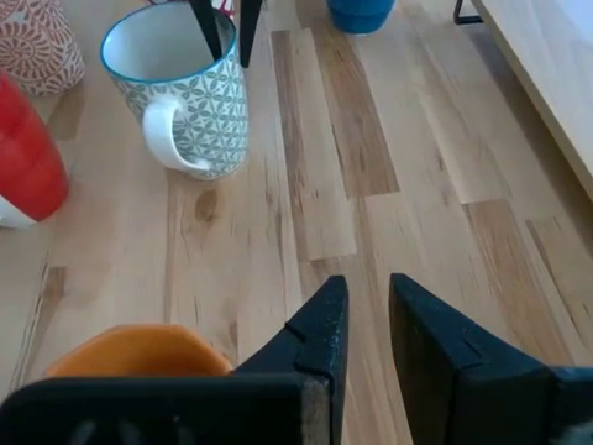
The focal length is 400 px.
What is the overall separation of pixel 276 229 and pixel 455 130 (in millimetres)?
183

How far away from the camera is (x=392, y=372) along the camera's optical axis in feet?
0.801

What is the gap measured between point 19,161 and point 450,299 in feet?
0.979

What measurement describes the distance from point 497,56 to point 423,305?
408 mm

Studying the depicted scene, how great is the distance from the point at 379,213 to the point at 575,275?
0.476 feet

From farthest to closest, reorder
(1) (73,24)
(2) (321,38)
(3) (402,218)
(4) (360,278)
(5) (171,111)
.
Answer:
(1) (73,24) > (2) (321,38) > (3) (402,218) > (4) (360,278) > (5) (171,111)

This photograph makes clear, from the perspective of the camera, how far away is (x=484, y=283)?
0.269 metres

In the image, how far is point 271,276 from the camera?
28.5 cm

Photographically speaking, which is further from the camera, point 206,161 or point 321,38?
point 321,38

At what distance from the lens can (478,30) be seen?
0.419m

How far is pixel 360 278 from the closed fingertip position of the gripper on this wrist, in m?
0.174

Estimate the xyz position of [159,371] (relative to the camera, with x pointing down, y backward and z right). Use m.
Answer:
(0.074, -0.204, -0.067)

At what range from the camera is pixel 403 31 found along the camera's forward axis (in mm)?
426

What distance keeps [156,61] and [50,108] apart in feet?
0.559

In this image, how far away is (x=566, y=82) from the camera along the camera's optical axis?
30.5cm

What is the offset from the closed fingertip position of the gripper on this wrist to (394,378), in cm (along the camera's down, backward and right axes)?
(7.8, -13.5, 4.1)

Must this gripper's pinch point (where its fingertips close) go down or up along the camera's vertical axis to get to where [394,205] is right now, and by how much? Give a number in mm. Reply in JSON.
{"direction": "up", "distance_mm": 32}

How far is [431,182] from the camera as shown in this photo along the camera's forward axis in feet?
1.044

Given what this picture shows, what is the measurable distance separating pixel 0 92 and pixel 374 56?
1.025ft

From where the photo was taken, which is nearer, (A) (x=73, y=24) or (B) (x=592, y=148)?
(B) (x=592, y=148)

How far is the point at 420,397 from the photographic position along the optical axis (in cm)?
7.7

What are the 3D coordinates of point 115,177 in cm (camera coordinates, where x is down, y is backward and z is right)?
(-3.7, -34.3, -14.8)

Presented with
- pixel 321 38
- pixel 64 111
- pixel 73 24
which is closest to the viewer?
pixel 64 111

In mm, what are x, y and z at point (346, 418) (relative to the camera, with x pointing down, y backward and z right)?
(115, -233, 30)

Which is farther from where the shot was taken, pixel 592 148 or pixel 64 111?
pixel 64 111

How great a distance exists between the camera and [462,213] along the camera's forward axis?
0.300 meters

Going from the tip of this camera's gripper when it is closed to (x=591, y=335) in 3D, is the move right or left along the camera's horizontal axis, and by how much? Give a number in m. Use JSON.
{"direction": "right", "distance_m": 0.172}
